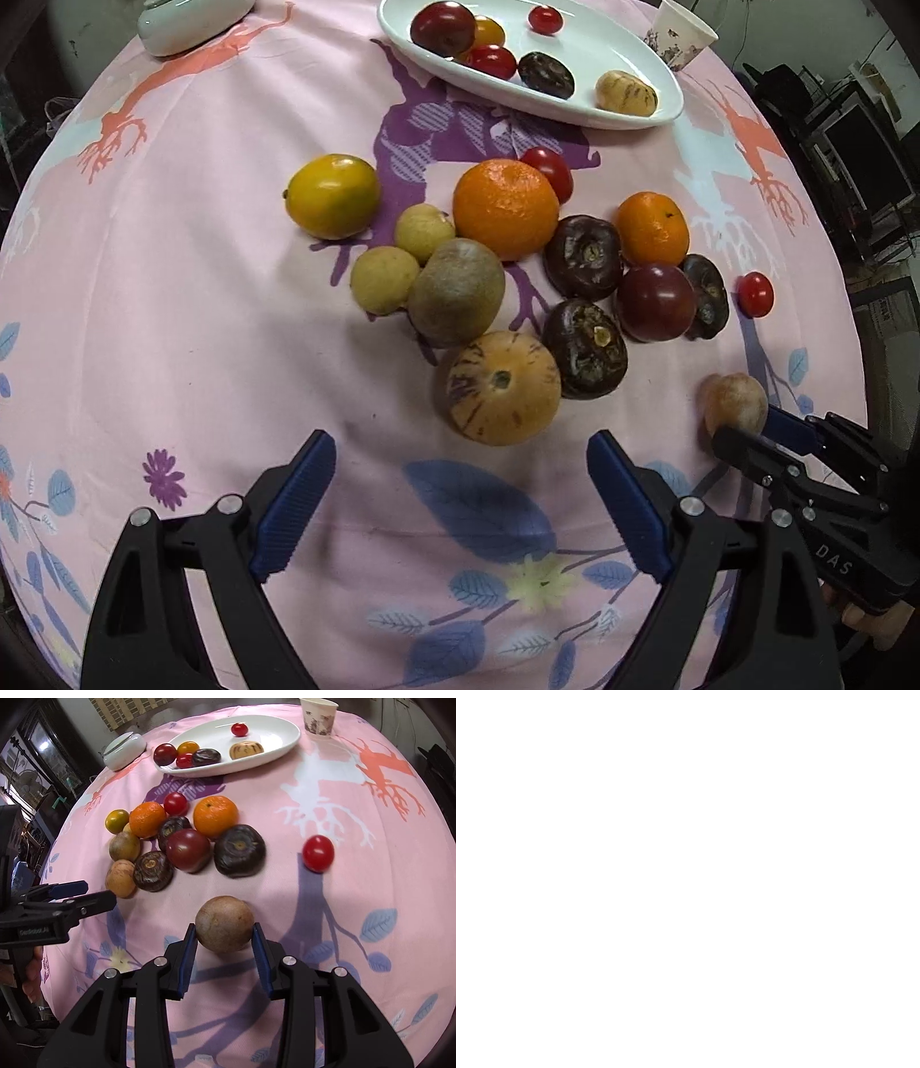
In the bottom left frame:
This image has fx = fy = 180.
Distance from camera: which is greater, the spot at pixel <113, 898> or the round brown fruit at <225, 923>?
The spot at pixel <113, 898>
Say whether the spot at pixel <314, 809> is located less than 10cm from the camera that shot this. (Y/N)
N
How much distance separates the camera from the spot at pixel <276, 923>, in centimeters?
Approximately 13.3cm
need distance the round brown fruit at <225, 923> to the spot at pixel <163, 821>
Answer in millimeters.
Approximately 137mm
